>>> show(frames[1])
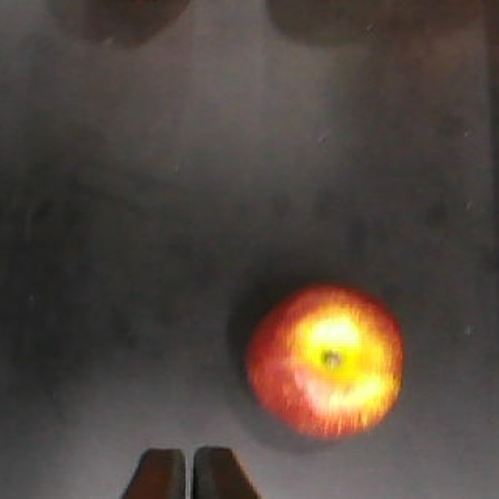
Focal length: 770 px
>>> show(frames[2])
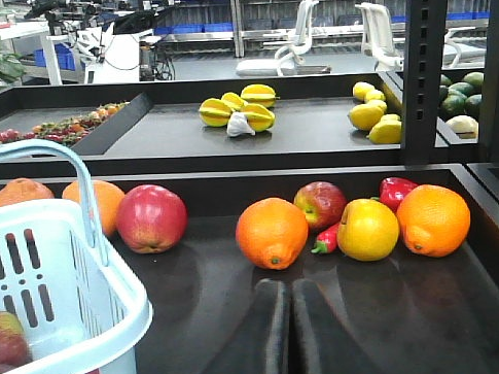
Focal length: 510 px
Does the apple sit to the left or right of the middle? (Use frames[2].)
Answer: left
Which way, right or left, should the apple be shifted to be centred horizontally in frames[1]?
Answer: left
